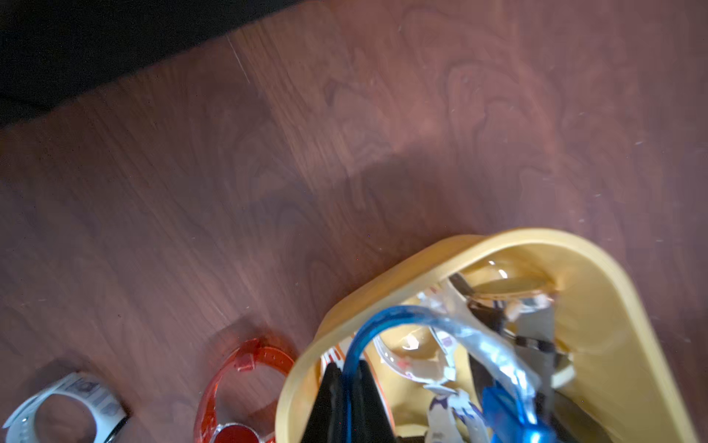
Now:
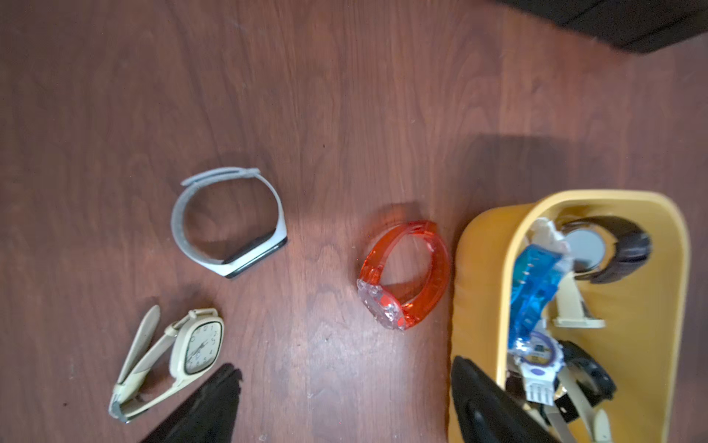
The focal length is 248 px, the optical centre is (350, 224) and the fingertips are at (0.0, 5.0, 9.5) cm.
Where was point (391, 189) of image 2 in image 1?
[208, 318]
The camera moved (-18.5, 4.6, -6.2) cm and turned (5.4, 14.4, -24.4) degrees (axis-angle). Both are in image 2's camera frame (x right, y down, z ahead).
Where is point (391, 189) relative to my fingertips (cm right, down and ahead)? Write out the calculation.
Match in image 1: (208, 318)
Lens distortion: small
With the camera's turn undone = (208, 318) rotated by (-5.4, -14.4, 24.4) degrees = (61, 269)
Parallax in x = 61 - 391 = -330 px
Pixels from centre = 61 - 350 = -289 px
Depth = (focal length * move right - pixels from centre * move ahead) / parallax = (248 * (-18.5) - (-289) * (-6.2)) / (-330) = (-4588 - 1791.8) / (-330) = -6379.8 / (-330) = 19.3 cm
Right of the camera = (x - centre x) * depth / focal length = (391 - 350) * 19.3 / 248 = 3.2 cm
Down from the camera = (y - centre y) * depth / focal length = (189 - 224) * 19.3 / 248 = -2.7 cm
From the fingertips = (right, down, depth) - fingertips = (3.2, -2.7, 19.3) - (0.0, 5.0, 9.5) = (3.2, -7.7, 9.8) cm
Would the fingertips close on that exact spot? no
